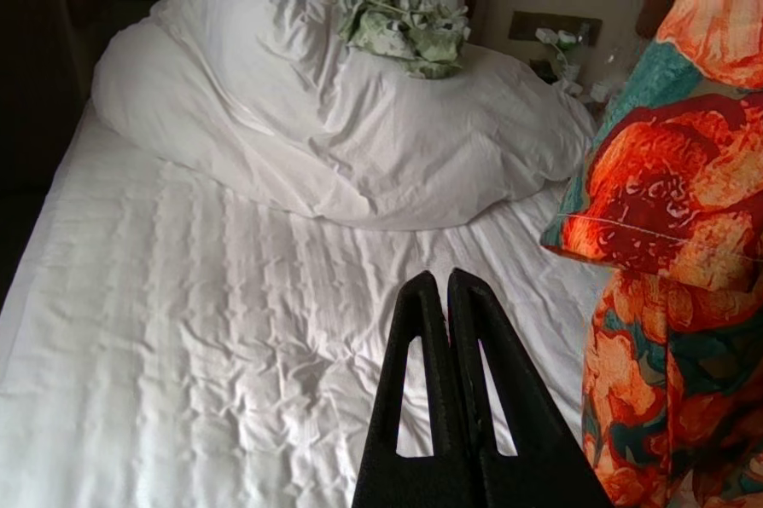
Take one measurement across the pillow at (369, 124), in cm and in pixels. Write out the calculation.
Real size: about 101.1 cm
Edge pixels: (109, 48), (553, 179)
Apparent size = sqrt((553 - 109)^2 + (179 - 48)^2) = 463 px
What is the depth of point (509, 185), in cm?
118.8
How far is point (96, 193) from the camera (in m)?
1.068
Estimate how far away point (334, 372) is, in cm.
84.7
